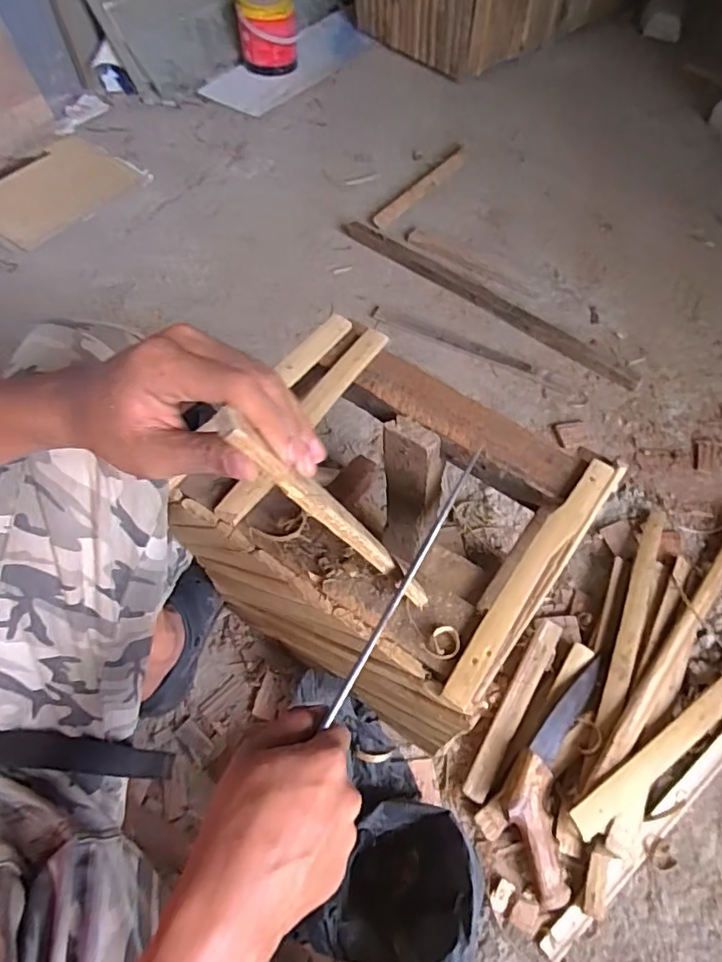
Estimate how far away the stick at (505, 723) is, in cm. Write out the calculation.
Opposite edges: (554, 623), (468, 799)
Actual size ≈ 25.8 cm
Size in pixels = √((554 - 468)² + (799 - 623)²) = 196 px
Focal length ≈ 570 px
Distance from the camera = focal length × actual size / size in pixels = 570 × 25.8 / 196 = 75.0 cm
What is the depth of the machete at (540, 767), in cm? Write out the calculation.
Opposite edges: (589, 660), (556, 911)
Actual size ≈ 31.3 cm
Size in pixels = √((589 - 556)² + (911 - 660)²) = 253 px
Distance from the camera = focal length × actual size / size in pixels = 570 × 31.3 / 253 = 70.5 cm
